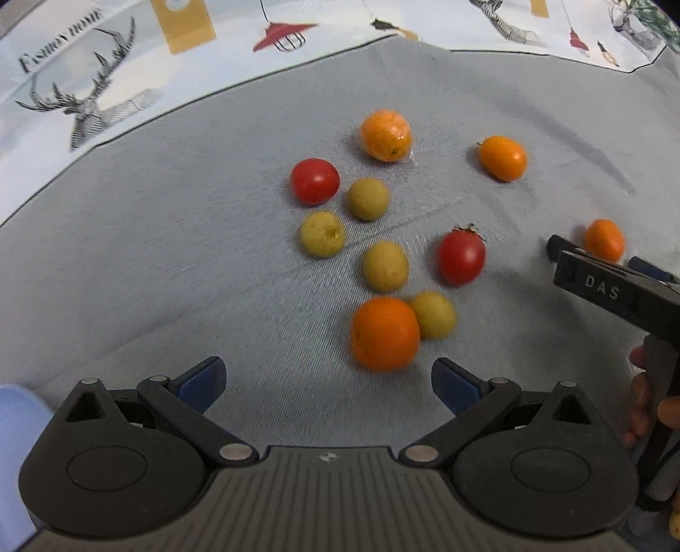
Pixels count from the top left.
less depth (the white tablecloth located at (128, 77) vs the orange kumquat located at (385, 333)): orange kumquat
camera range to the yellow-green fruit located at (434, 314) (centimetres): 15.8
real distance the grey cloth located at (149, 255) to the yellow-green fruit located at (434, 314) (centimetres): 18.4
